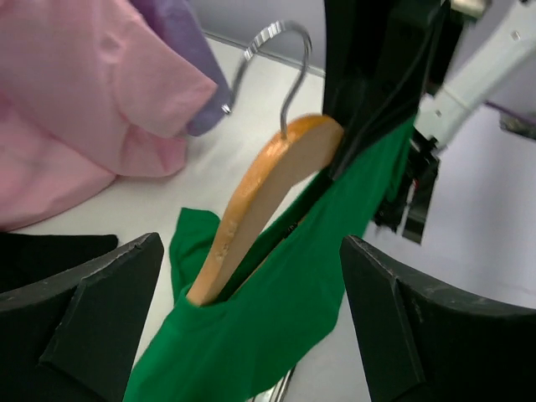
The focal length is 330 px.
<question>Quick one: depth of the fabric at pixel (172, 18)? Use a full sentence.</question>
<answer>The fabric at pixel (172, 18) lies at roughly 41.0 cm from the camera.</answer>
<question>how much left or right till im lined up with the fabric at pixel (172, 18)
Use a full sentence.</question>
<answer>For the fingers to line up with the fabric at pixel (172, 18), the hand should shift 11.0 cm left.</answer>
